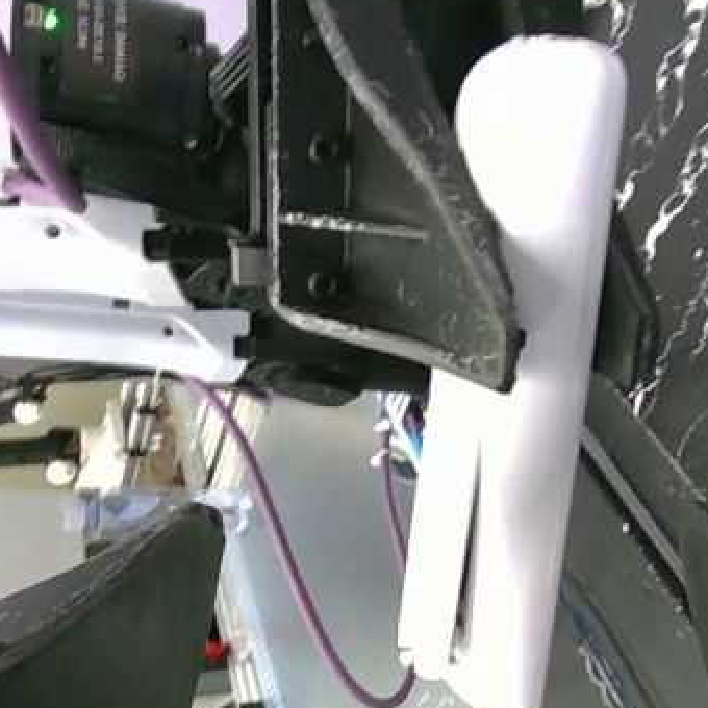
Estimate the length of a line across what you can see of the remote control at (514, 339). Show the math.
True size ≈ 13.6 cm
Opposite edges: (474, 706), (549, 35)
Size in pixels = √((549 - 474)² + (706 - 35)²) = 675 px
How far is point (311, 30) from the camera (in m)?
0.175
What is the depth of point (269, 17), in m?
0.187
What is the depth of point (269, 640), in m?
0.824
